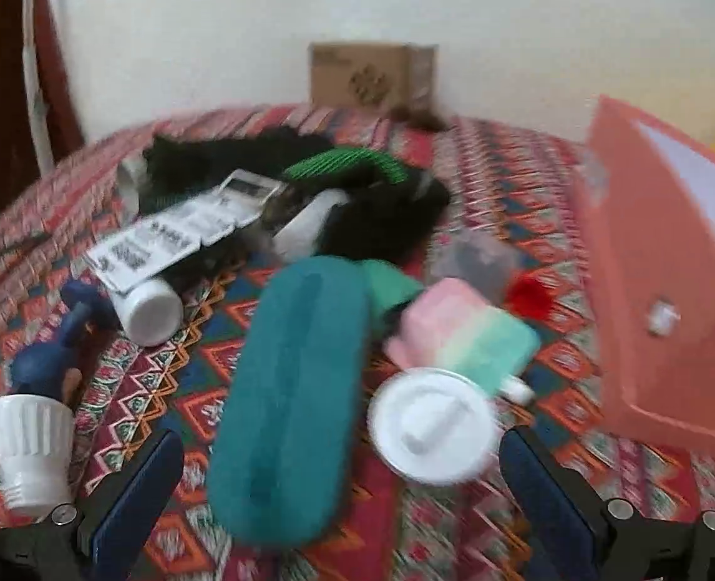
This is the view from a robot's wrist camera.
<question>Find the pastel block and give the pixel.</question>
<answer><463, 329></answer>
<question>How far are the surface at <183, 12> and the surface at <199, 551> from each other? No need to be exact. Tell me briefly.</question>
<answer>30 inches or so.</answer>
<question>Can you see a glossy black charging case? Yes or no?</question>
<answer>no</answer>
<question>Need the closer of the teal case and the surface at <210, 52> to the camera. Tell me briefly.</question>
<answer>That would be the teal case.</answer>
